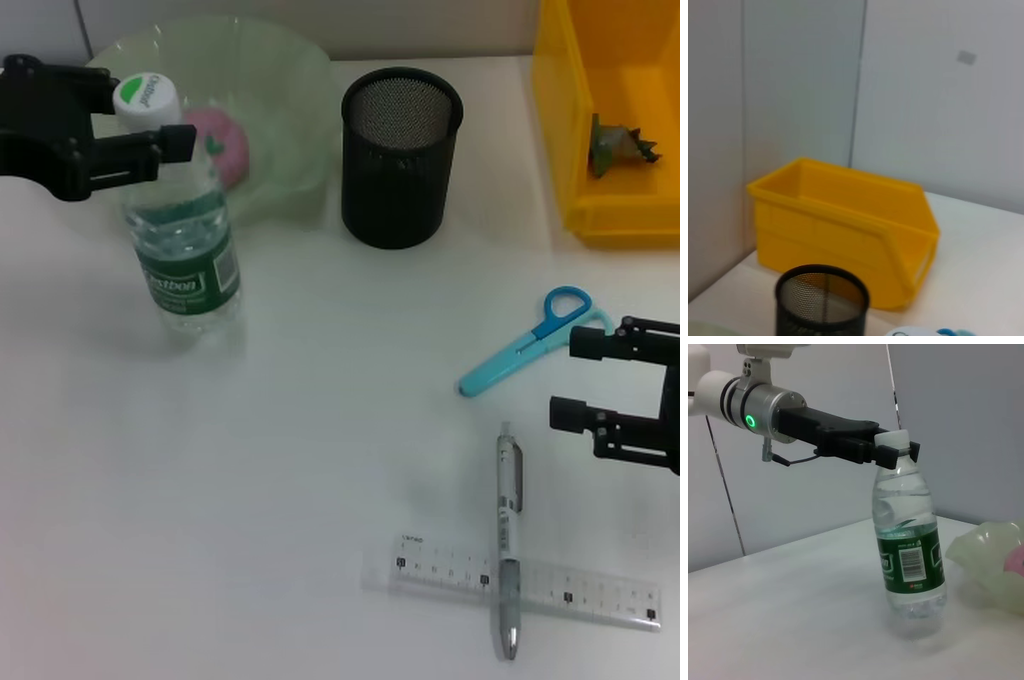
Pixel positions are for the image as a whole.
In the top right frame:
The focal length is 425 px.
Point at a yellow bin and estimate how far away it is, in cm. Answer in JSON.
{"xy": [843, 224], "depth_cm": 48.3}
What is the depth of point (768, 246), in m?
0.560
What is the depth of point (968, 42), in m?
0.778
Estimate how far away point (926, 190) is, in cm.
89.0
